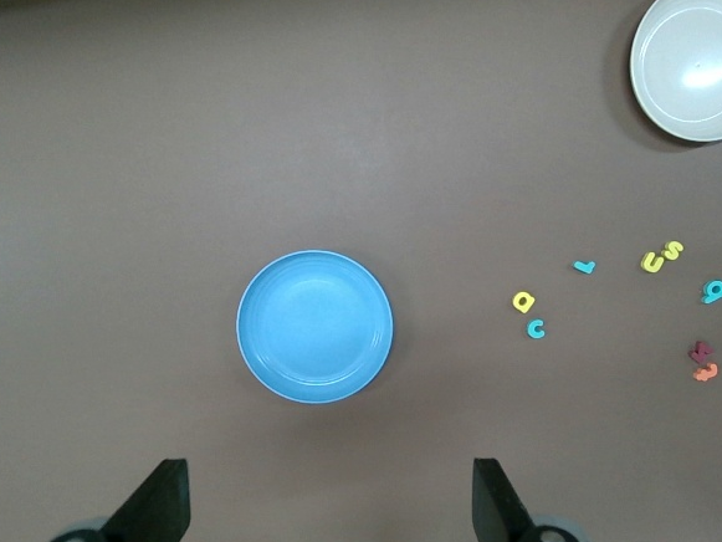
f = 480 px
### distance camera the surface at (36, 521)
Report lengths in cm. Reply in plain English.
Somewhere near 64.6 centimeters.

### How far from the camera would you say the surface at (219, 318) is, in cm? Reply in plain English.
That's 63.1 centimeters.

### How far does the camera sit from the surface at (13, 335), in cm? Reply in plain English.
Somewhere near 62.7 centimeters.

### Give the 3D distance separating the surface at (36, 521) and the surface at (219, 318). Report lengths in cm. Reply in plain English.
I get 38.2 centimeters.

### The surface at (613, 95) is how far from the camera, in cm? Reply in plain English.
Close to 61.8 centimeters.

